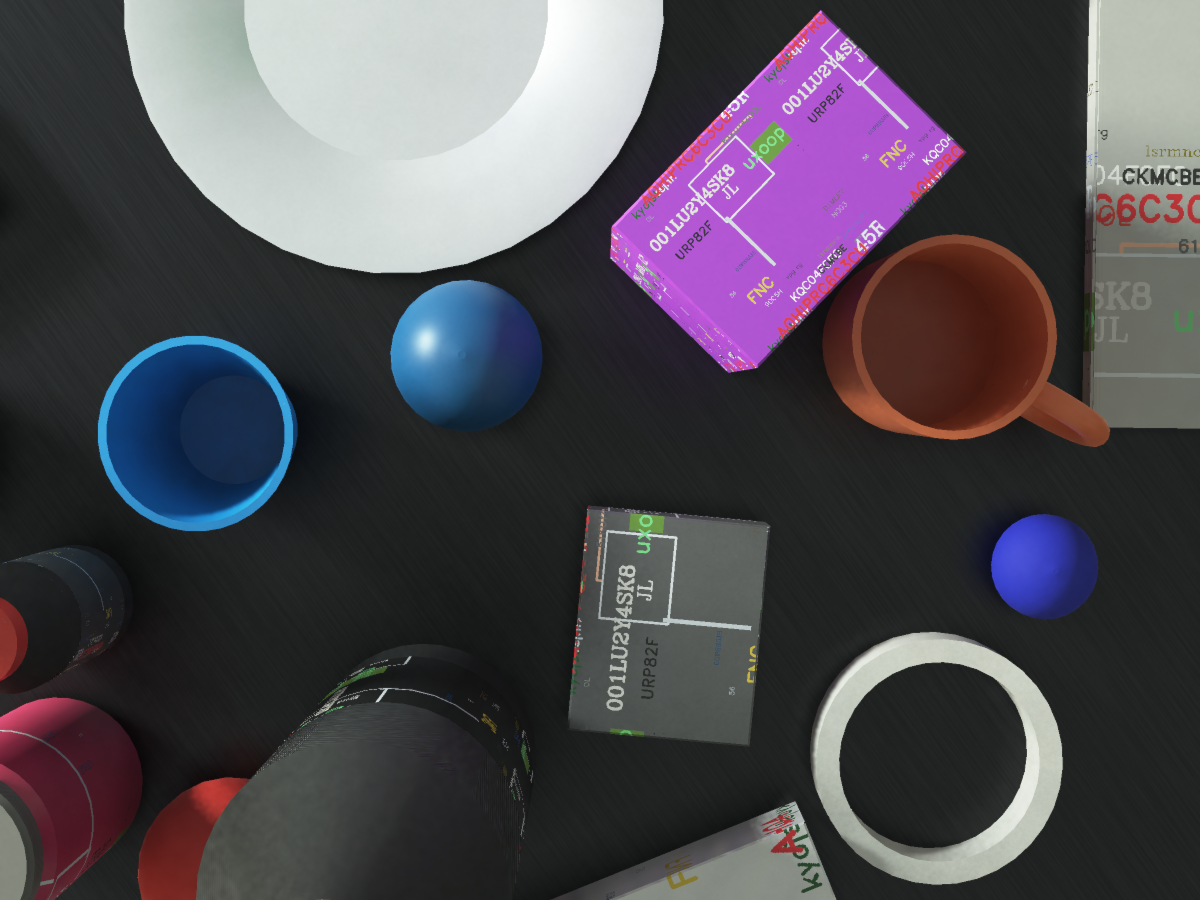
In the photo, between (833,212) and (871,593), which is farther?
(871,593)

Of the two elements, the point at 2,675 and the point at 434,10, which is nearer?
the point at 2,675

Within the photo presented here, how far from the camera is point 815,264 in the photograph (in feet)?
2.174

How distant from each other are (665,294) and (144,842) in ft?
0.927

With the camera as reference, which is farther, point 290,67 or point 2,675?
point 290,67

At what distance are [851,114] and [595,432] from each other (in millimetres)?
204

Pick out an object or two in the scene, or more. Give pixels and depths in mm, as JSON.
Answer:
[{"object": "ball", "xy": [466, 355], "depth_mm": 763}, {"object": "cup", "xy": [196, 433], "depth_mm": 817}]

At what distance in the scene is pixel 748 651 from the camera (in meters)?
0.795

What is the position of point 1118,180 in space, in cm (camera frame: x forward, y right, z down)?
(80.4, 19.7, -10.3)

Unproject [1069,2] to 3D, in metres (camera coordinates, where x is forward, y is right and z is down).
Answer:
(0.816, 0.181, -0.173)

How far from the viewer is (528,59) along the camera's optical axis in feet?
2.667

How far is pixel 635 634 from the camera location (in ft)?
2.608

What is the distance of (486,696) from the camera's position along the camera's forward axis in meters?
0.753

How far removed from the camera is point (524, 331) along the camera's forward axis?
0.776 metres

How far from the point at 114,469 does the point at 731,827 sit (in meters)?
0.275

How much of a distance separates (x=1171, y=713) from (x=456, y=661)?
0.279m

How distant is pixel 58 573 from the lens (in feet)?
2.443

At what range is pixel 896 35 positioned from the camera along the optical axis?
81.7cm
